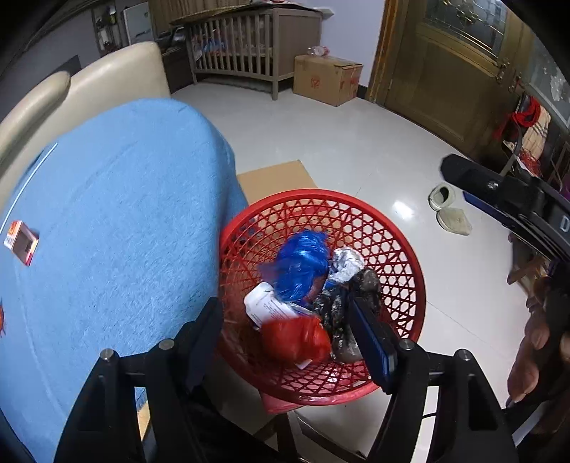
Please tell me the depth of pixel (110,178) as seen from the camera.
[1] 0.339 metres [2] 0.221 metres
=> 2
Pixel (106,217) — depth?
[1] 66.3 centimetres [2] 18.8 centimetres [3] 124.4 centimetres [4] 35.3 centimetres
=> 2
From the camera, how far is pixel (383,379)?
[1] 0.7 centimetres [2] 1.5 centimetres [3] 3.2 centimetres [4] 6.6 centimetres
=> 4
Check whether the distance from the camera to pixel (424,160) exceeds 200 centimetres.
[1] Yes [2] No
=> 2
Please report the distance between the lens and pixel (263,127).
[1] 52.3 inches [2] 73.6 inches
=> 1
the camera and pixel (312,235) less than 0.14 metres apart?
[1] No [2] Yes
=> 1
